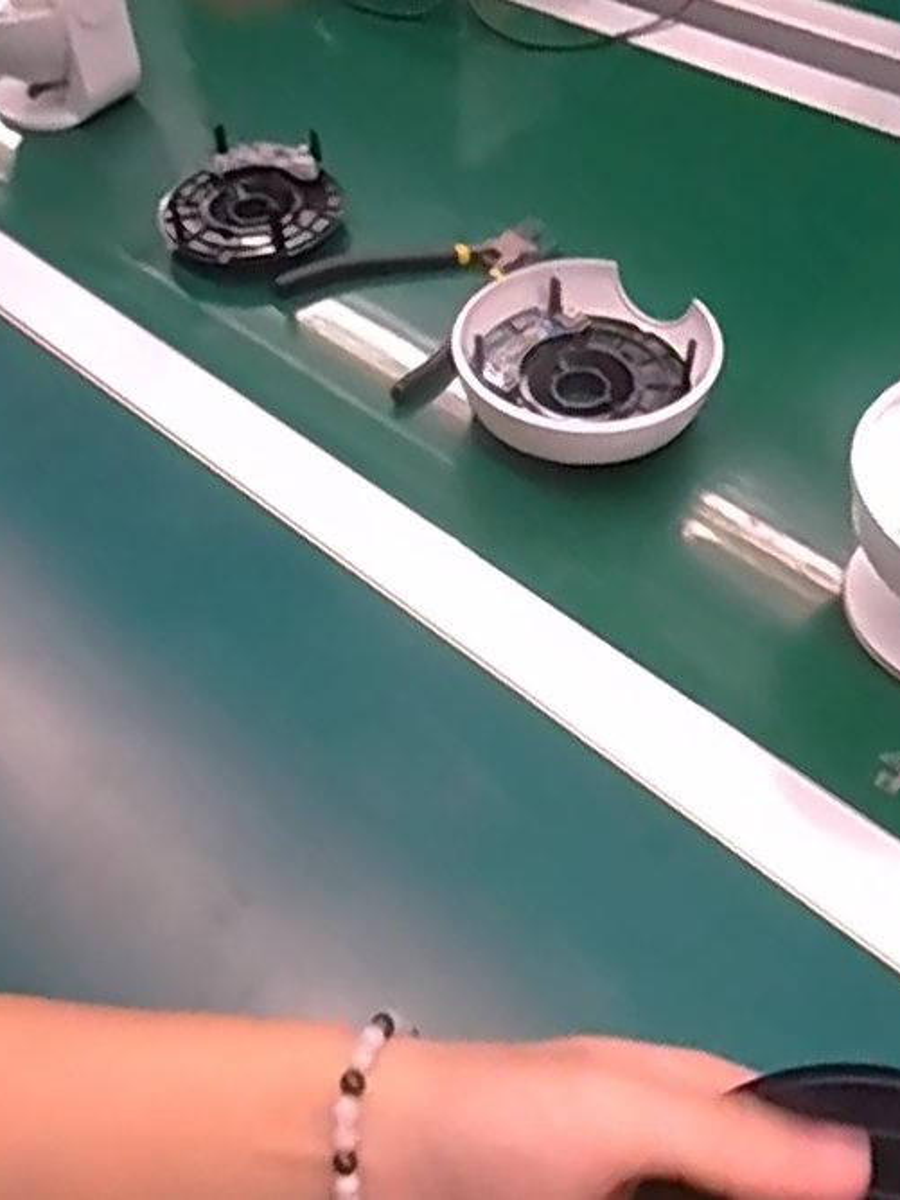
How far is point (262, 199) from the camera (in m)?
0.61
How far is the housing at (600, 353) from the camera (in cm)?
50.8
